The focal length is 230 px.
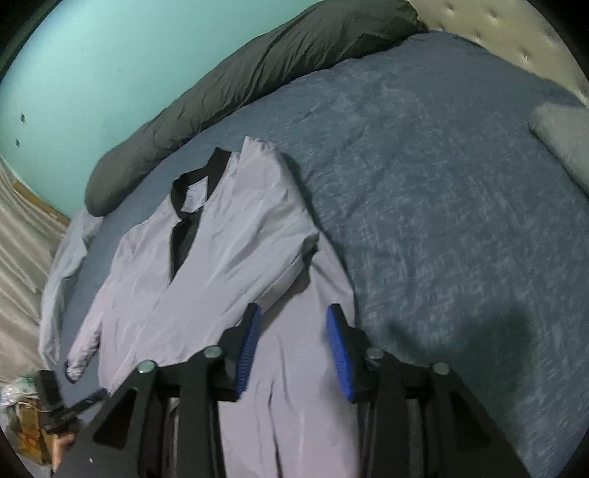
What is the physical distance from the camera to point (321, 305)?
0.192 metres

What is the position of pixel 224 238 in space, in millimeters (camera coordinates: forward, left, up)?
(291, 91, 17)

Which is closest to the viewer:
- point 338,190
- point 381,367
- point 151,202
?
point 381,367

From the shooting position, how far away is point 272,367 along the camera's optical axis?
185mm

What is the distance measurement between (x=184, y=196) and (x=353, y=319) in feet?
1.378

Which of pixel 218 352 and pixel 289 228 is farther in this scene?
pixel 289 228

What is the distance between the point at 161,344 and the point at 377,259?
0.935 ft

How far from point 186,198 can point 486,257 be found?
1.634 feet

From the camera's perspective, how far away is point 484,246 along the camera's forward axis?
0.498ft

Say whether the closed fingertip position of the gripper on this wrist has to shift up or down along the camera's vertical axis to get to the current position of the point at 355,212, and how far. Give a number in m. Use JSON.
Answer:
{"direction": "up", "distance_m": 0.080}

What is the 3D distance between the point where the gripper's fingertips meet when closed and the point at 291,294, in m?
0.084

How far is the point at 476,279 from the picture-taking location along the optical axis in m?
0.145

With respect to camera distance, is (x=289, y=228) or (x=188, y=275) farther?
(x=188, y=275)

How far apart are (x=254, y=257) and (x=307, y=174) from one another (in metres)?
0.149

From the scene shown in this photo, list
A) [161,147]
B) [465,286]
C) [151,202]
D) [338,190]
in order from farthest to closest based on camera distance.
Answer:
[161,147] > [151,202] > [338,190] > [465,286]

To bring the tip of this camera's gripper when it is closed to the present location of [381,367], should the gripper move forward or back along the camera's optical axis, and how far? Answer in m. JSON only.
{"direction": "back", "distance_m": 0.057}

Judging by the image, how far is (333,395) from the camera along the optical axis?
14.1 centimetres

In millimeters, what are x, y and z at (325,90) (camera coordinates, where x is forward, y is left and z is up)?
(454, -80, 401)

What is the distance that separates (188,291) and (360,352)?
0.844 feet

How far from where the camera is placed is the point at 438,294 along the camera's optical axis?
160mm

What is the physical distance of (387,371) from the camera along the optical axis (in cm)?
6.9

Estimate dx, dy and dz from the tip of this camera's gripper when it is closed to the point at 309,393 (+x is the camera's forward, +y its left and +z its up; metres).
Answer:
(0.020, -0.012, -0.073)

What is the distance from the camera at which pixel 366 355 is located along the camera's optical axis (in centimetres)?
7.9

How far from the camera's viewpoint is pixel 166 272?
330mm

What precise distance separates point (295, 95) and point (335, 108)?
20.5cm

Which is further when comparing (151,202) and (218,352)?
(151,202)

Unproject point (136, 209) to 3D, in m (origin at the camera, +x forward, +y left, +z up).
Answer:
(0.645, 0.545, 0.149)
